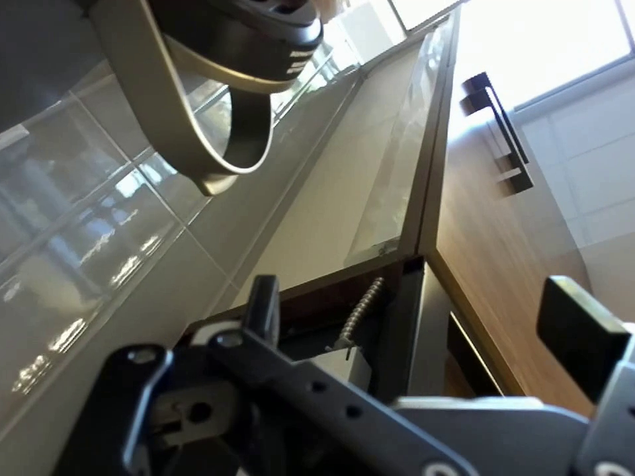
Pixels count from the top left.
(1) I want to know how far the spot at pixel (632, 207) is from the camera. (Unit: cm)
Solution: around 230.6 centimeters
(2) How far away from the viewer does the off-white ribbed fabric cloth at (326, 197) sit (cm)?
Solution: off-white ribbed fabric cloth not visible
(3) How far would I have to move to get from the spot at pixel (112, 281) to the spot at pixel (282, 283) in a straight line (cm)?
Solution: around 20.5 centimeters
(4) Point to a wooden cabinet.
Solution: (498, 264)
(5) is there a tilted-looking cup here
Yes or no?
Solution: no
